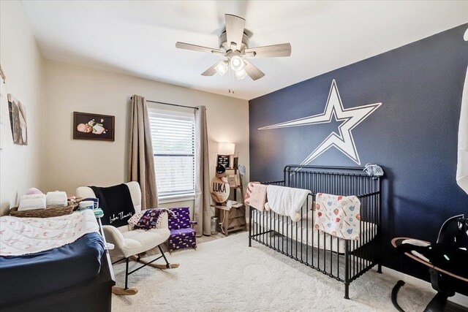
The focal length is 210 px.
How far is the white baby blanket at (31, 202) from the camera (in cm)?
146.4
